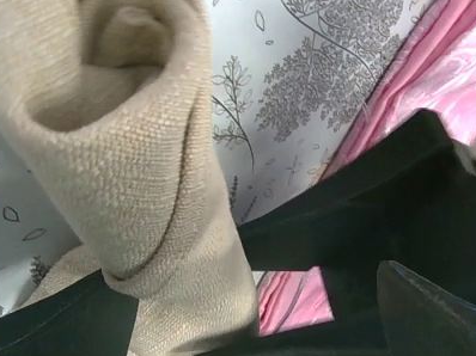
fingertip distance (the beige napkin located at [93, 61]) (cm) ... 8
